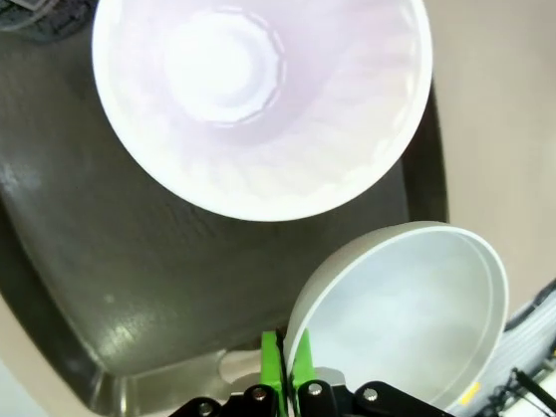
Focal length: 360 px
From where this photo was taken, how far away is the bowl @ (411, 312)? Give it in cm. About 15.8 cm from the camera.
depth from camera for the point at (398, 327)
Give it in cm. 16.1 cm or so.
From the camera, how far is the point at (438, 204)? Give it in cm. It's 24.2 cm away.
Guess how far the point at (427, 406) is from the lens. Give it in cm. 8.2 cm, roughly.
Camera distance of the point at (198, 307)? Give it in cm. About 23.4 cm.
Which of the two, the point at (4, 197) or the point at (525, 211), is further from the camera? The farther one is the point at (525, 211).
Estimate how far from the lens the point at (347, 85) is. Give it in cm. Roughly 14.8 cm from the viewpoint.
